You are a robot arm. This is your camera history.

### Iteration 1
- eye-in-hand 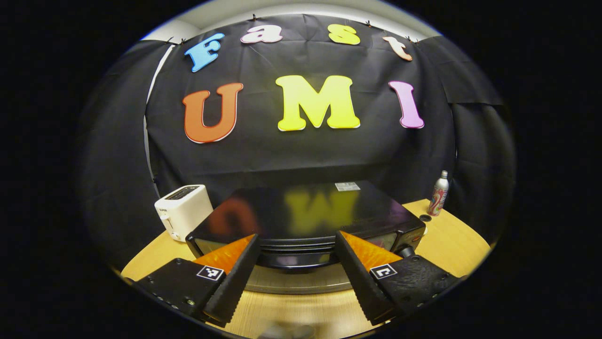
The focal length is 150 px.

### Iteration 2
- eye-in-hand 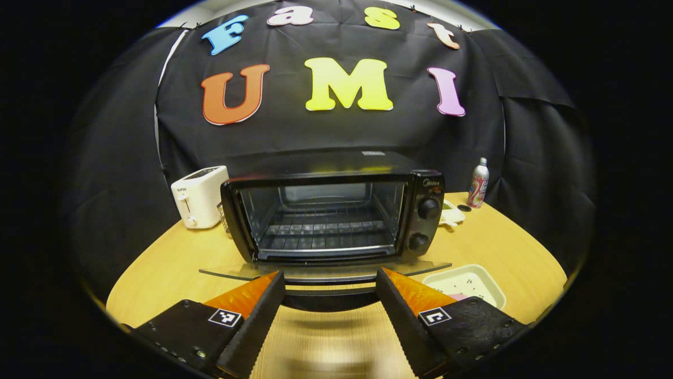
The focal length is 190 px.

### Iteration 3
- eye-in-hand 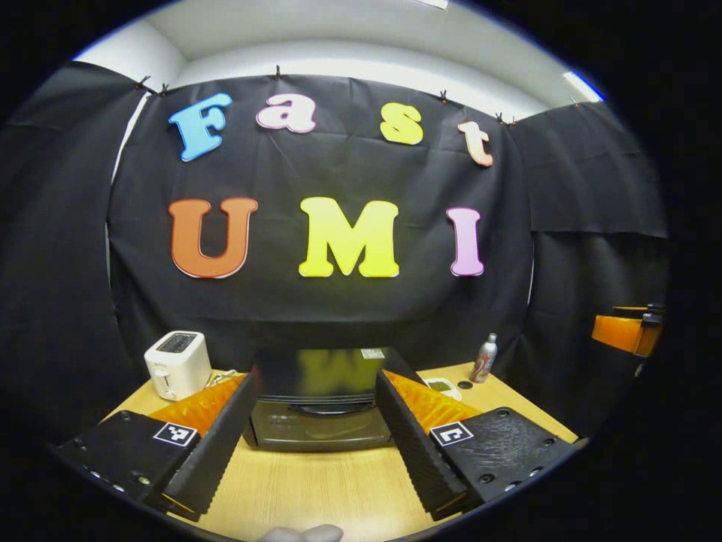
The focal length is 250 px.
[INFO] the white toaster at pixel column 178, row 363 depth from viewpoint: 0.375 m.
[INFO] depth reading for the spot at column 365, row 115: 0.779 m.
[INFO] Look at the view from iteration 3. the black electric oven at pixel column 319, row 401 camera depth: 0.308 m.
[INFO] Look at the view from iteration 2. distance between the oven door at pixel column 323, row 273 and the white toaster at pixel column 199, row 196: 0.373 m.
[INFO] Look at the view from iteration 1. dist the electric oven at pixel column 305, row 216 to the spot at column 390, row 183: 0.555 m.
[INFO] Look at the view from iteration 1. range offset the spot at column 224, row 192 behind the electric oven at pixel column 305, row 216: 0.364 m.
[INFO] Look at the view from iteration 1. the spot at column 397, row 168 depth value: 0.574 m.
